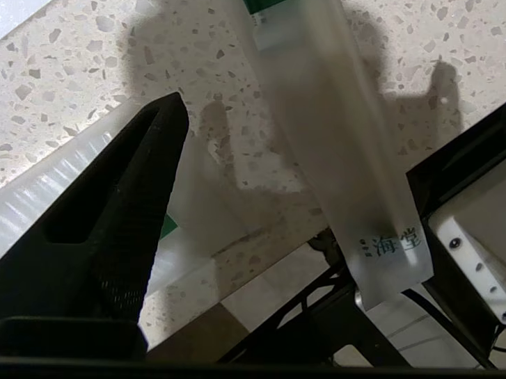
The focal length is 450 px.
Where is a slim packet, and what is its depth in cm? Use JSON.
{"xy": [309, 87], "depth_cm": 16.0}
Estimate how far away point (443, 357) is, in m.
0.38
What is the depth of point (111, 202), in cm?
8.4
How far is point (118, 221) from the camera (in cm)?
8.1
